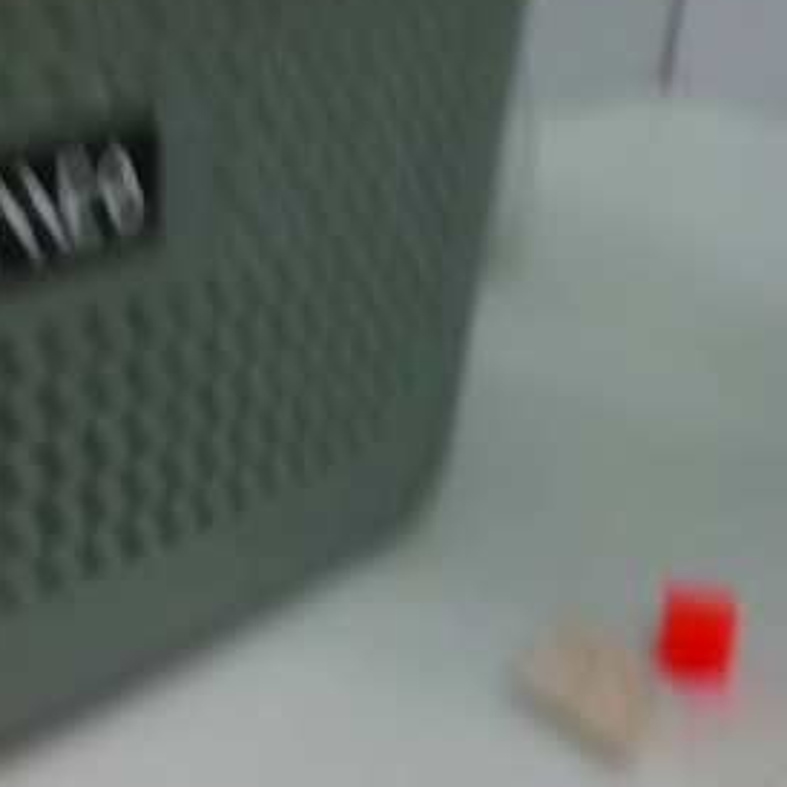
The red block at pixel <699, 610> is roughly 1.5 centimeters across.
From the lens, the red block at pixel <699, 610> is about 38.1 centimeters away.
